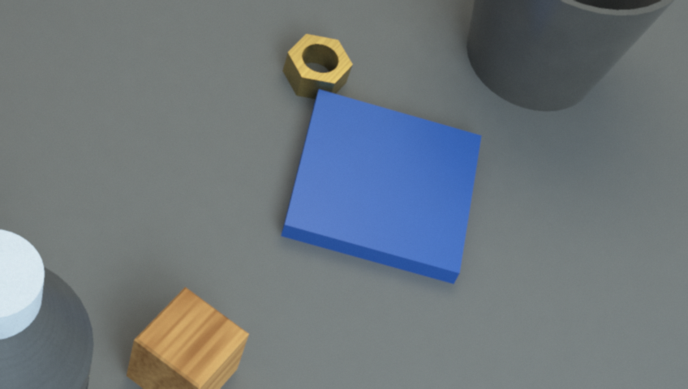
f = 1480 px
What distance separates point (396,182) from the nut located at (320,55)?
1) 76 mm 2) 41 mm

1)

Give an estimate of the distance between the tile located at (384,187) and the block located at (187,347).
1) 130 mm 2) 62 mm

1)

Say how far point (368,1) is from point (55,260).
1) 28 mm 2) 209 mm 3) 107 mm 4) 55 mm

2)

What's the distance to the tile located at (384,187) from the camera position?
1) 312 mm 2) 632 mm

2)

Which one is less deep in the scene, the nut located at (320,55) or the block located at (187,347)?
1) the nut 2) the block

2)

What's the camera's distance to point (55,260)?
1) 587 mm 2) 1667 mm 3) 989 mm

1)

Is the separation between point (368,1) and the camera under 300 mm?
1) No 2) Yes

1)

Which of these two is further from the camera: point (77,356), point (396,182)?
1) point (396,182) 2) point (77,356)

1)

